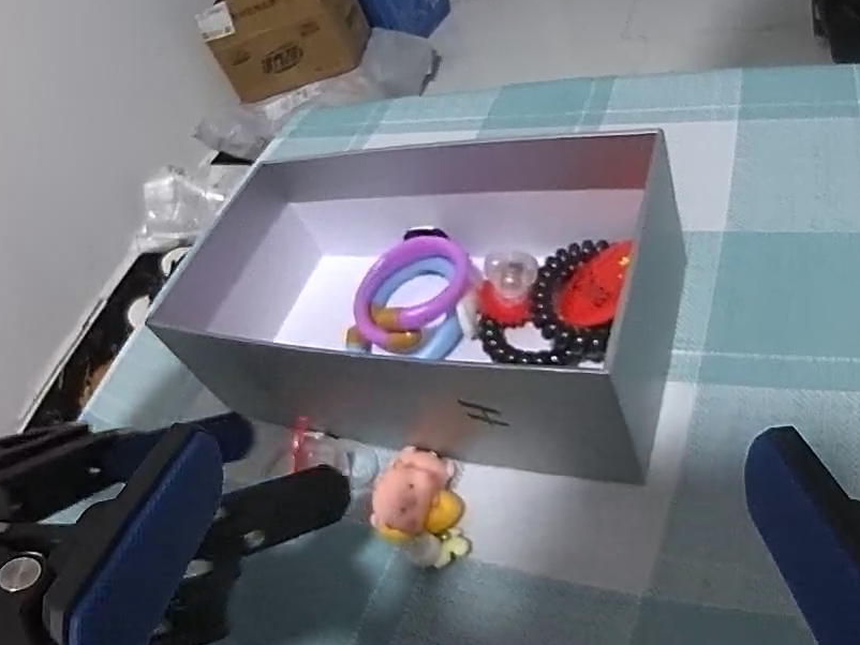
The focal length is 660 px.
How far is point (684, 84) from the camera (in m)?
0.34
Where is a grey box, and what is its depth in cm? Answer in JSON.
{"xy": [253, 313], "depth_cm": 28.5}
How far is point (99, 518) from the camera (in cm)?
7.7
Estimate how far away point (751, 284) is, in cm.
23.2
